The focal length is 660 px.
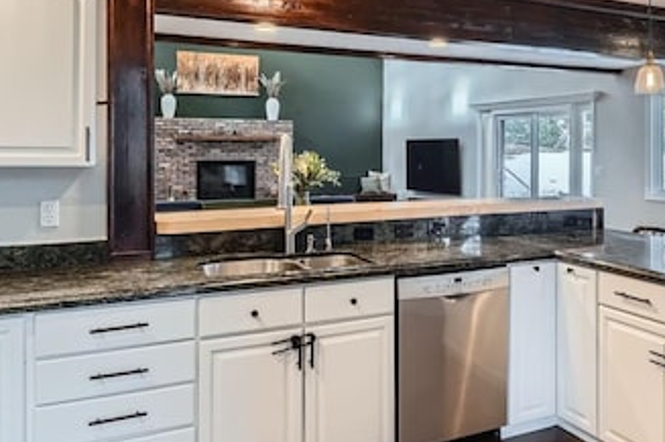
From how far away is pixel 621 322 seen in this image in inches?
113

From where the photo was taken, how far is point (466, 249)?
11.2 feet

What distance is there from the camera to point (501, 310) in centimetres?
315

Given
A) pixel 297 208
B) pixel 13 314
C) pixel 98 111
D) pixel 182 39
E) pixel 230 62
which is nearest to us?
pixel 13 314

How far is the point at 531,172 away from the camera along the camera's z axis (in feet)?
24.0

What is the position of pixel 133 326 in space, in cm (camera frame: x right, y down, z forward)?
(-71, 37, 252)

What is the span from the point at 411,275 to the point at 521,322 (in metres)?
0.68

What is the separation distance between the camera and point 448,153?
8.20m

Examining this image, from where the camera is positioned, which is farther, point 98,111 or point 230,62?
point 230,62

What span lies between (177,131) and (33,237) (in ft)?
17.0

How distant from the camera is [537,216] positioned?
4070 millimetres

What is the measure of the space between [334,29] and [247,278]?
1404mm

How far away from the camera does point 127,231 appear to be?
3.04 m

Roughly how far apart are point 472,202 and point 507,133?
150 inches

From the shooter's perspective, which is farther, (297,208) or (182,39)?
(182,39)

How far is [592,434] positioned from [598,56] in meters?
2.41

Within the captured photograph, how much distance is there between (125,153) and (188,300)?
807 mm

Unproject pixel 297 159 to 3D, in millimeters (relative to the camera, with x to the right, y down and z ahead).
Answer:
(-175, -330, 3497)

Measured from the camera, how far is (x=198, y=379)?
103 inches

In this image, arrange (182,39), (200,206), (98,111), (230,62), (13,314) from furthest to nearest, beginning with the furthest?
(230,62), (200,206), (182,39), (98,111), (13,314)

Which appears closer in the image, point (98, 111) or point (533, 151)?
point (98, 111)

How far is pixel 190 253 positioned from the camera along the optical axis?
3.18 m

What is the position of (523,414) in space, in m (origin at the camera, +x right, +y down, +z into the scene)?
(0.95, 0.94, 3.30)
